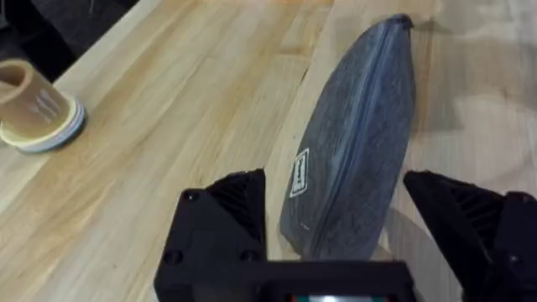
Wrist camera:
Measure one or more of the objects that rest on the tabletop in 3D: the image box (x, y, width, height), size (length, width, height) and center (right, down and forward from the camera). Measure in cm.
- dark gray pencil case: [280, 15, 135, 244], [22.4, 7.6, 9.7], [7.7, -2.1, 25.3] cm

